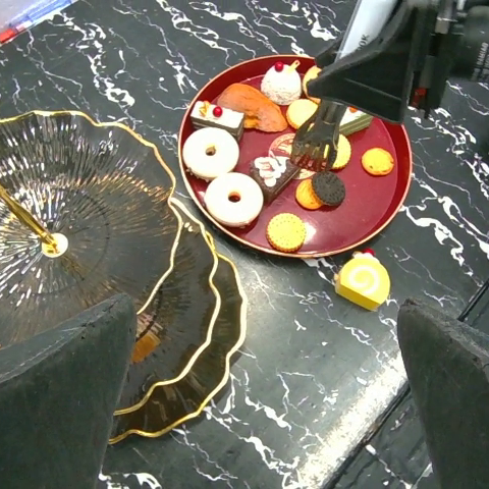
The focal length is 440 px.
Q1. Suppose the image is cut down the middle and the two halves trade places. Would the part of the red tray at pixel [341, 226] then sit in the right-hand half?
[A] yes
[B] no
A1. B

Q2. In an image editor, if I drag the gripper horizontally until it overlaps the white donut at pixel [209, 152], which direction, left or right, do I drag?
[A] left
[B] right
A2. A

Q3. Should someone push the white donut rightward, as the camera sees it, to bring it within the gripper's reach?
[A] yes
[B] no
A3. A

